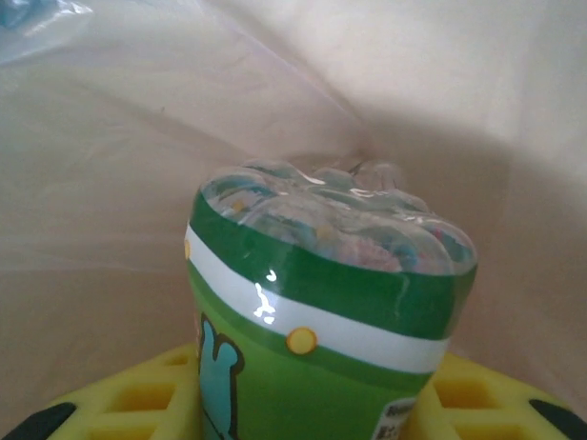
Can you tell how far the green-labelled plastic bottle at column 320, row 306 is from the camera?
2.1 in
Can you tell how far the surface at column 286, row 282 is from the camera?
2.1 in
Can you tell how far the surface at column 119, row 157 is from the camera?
4.7 in
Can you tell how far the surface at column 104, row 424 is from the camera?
2.2 in
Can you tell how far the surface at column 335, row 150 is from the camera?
5.6 in
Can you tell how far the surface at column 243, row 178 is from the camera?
3.0 in
